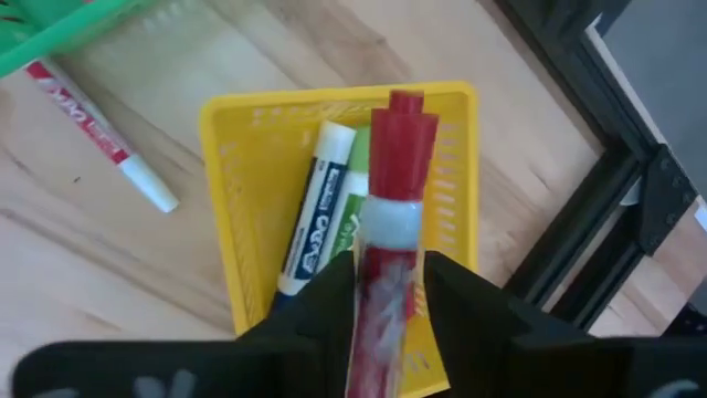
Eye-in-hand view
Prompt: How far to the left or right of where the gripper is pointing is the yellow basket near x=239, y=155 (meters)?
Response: left by 0.069 meters

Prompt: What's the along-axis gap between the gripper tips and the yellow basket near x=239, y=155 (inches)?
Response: roughly 3.2 inches

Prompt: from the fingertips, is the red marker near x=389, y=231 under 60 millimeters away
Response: yes

